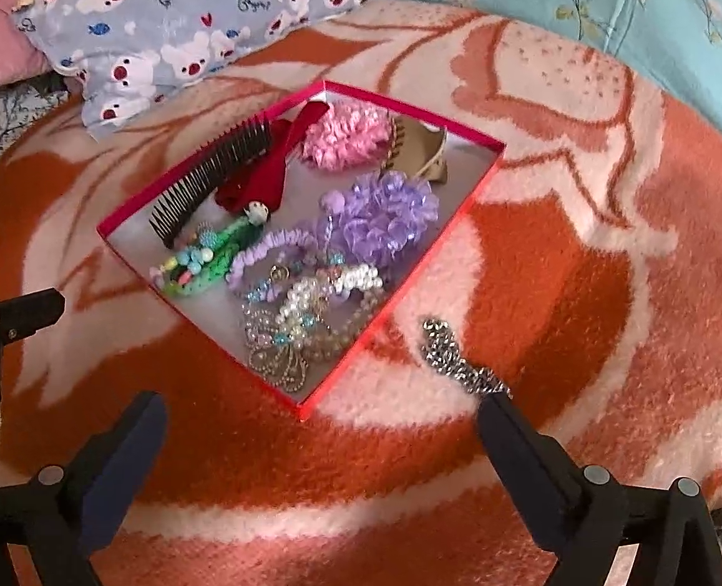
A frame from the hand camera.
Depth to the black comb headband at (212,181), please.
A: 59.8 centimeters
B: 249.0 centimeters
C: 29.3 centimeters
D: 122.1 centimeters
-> C
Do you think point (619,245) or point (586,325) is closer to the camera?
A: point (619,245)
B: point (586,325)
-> B
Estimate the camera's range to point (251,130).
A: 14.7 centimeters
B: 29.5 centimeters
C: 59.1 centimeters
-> B
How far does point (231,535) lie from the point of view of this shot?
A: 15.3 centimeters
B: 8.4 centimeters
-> A
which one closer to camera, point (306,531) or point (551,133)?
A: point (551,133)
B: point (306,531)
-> B
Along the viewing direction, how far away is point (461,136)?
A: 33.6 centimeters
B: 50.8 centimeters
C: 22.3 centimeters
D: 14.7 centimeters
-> A
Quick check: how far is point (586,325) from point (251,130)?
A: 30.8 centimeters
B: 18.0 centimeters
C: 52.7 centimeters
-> A
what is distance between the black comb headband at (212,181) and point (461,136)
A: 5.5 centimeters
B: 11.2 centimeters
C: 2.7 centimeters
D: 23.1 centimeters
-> D
